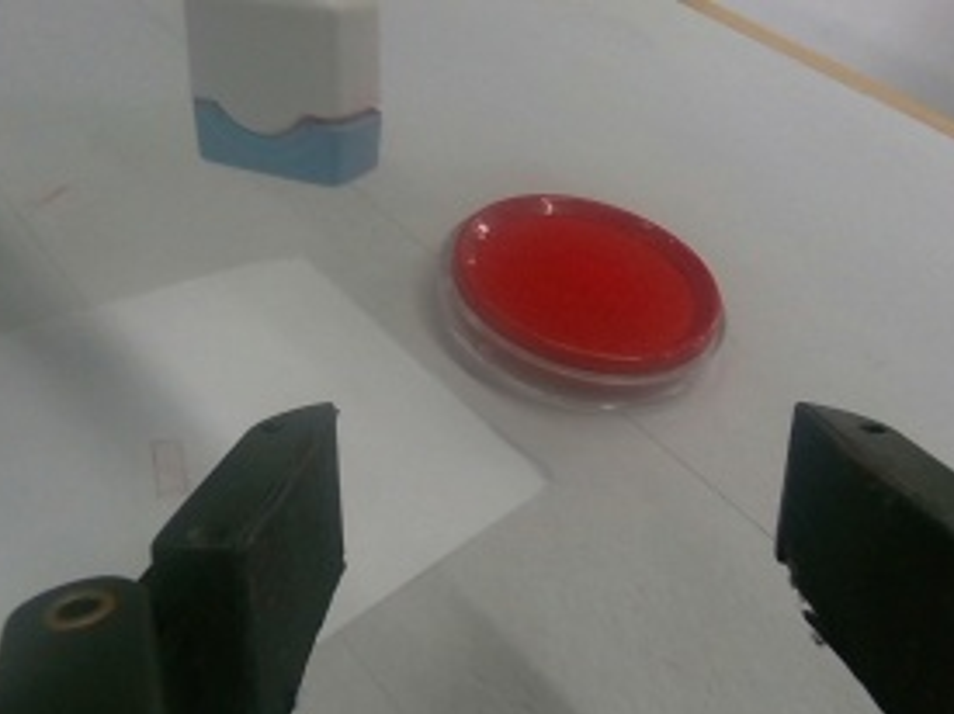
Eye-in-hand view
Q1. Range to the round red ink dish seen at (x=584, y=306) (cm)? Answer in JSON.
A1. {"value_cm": 19.7}

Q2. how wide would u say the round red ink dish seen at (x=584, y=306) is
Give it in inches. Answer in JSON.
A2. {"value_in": 2.8}

